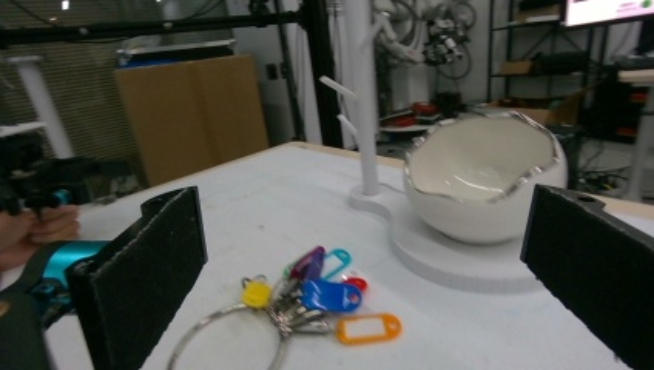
farther object (the surface at x=414, y=327 | the surface at x=175, y=198)	The surface at x=414, y=327
farther object (the surface at x=404, y=167 | the surface at x=266, y=45)	The surface at x=266, y=45
farther object (the surface at x=293, y=324 | the surface at x=403, y=45)	The surface at x=403, y=45
Euclidean the surface at x=175, y=198–the surface at x=16, y=150	45 centimetres
estimated depth of the surface at x=16, y=150	39 centimetres
the surface at x=403, y=45 ↔ the surface at x=266, y=45 distance	114 centimetres
straight-line distance the surface at x=293, y=324 to the surface at x=414, y=327	9 centimetres
